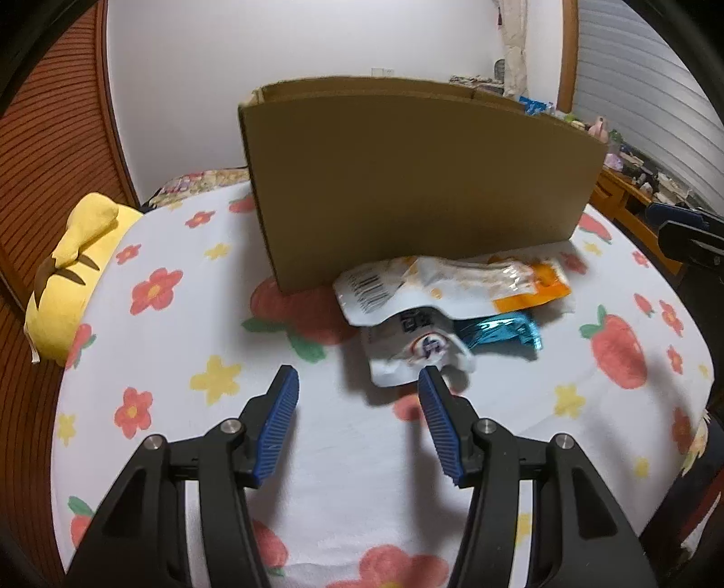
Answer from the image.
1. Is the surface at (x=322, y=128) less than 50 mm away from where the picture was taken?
no
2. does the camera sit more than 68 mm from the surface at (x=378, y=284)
yes
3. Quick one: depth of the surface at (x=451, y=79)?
roughly 1537 mm
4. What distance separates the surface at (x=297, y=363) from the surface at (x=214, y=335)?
roughly 59 mm
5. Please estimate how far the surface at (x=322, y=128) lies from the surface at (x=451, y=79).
roughly 2259 mm
